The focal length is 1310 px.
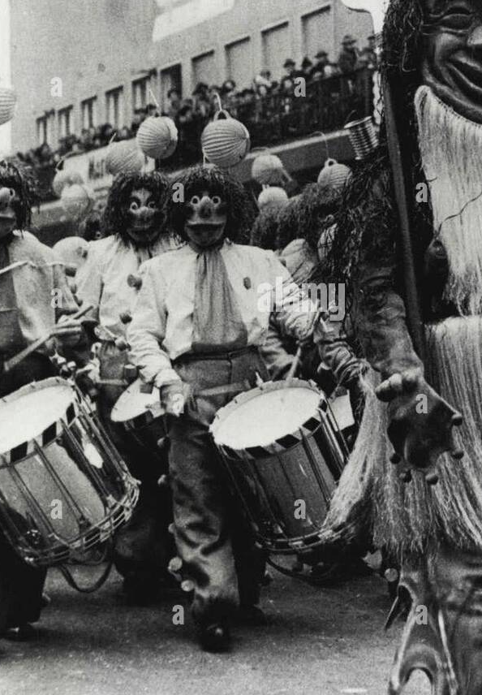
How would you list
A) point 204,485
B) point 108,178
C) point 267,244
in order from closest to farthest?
point 204,485, point 267,244, point 108,178

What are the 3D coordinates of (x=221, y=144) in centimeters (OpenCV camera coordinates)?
(-12, -127, 817)

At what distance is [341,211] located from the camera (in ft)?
11.9

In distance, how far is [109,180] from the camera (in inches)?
460

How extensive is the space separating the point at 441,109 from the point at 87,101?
15938 millimetres

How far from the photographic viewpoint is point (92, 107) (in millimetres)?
19374

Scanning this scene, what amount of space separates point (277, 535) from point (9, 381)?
4.20 ft

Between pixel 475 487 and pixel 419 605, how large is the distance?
37cm

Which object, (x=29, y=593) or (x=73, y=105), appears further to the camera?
(x=73, y=105)

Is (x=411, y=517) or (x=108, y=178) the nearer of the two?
(x=411, y=517)

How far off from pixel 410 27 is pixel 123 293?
3.41 metres

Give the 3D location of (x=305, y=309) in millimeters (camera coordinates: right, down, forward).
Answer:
(275, -161, 5547)

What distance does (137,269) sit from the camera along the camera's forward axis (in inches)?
263

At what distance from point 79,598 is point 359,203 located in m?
3.58

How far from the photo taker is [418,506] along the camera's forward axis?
3398 millimetres

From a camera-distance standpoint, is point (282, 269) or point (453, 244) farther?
point (282, 269)

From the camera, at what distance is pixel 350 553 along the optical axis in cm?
644

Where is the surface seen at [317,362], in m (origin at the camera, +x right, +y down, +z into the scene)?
(0.38, 0.07, 6.48)

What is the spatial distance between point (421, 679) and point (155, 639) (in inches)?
50.4

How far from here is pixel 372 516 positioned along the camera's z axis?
3725 mm

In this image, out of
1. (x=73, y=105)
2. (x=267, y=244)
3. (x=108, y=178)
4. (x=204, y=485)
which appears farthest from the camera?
(x=73, y=105)

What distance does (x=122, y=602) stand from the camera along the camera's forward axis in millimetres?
6415

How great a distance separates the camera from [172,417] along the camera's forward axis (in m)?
5.49
